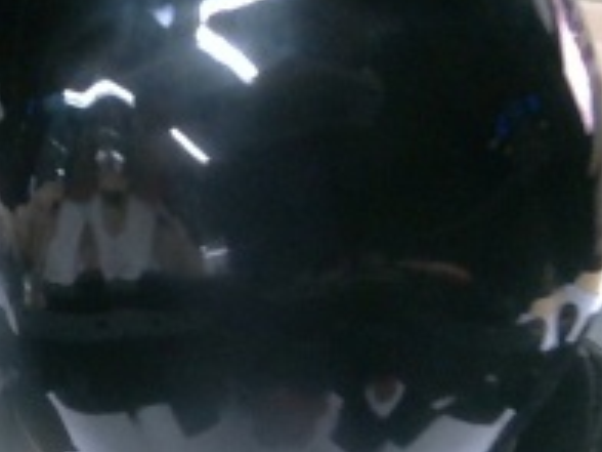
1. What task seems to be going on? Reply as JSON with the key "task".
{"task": "unclear"}
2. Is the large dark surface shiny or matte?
Shiny
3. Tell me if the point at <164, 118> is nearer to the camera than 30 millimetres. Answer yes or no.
No
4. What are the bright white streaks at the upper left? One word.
Reflections
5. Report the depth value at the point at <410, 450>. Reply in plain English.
The point at <410, 450> sits about 62 millimetres away.
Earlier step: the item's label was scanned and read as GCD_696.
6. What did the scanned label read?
The scanned label read GCD_696.
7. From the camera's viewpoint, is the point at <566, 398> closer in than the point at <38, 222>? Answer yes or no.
No
